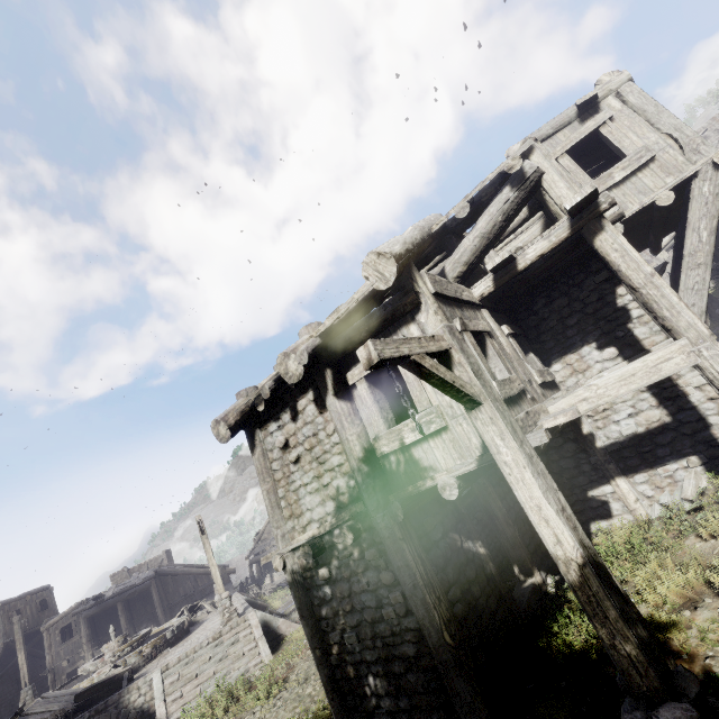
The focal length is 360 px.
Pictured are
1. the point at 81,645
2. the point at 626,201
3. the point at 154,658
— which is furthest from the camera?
the point at 81,645

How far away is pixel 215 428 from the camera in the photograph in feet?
24.4

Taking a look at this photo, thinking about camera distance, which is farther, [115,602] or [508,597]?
[115,602]

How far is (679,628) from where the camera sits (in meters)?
4.39

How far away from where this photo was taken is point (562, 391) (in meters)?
8.03

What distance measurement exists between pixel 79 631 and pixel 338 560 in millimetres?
32131

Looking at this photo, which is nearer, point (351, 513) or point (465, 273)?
point (351, 513)

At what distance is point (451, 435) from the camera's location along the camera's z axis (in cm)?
522

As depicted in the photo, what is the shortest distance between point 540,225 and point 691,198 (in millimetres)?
5742

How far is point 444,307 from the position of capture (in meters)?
5.84

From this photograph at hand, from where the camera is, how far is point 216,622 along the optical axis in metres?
17.7

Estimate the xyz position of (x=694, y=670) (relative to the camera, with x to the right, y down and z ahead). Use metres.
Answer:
(3.64, 3.37, 3.90)

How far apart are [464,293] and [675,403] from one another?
484cm

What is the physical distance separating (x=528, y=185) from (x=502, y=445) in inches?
215

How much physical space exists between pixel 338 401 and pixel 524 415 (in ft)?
9.79

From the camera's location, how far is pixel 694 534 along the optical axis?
238 inches

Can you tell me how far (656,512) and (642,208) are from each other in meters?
6.33

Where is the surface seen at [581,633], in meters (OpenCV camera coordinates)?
(3.08, 3.80, 4.99)

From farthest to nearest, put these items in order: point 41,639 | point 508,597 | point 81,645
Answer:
1. point 41,639
2. point 81,645
3. point 508,597

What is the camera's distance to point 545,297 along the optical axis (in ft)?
28.4

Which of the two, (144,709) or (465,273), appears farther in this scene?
(144,709)

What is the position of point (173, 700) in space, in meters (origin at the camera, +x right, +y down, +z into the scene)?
(-6.67, 12.23, 12.90)

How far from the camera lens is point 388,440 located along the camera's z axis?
5781mm
